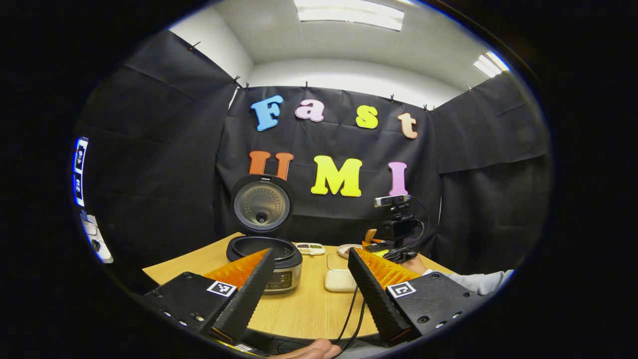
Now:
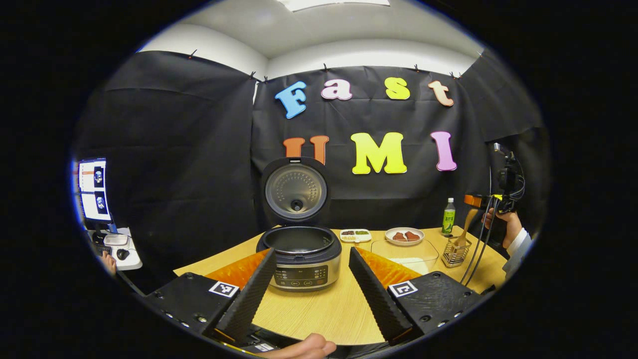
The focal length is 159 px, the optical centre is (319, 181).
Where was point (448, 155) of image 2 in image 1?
[401, 184]
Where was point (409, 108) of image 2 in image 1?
[373, 137]
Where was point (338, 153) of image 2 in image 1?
[299, 172]
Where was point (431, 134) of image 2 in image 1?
[389, 164]
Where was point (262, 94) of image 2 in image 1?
[239, 101]
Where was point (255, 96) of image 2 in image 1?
[232, 102]
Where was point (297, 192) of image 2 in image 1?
[263, 206]
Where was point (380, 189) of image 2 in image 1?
[335, 209]
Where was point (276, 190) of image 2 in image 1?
[244, 202]
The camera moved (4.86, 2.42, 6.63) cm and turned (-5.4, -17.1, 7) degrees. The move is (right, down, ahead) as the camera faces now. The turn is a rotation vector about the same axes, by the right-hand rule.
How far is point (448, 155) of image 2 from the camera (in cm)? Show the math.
Match in image 1: (401, 184)
Lens distortion: too large to triangulate
Depth by eye ~ 77.4 cm
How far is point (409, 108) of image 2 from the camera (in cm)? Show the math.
Match in image 1: (373, 137)
Lens distortion: too large to triangulate
Depth by eye ~ 87.7 cm
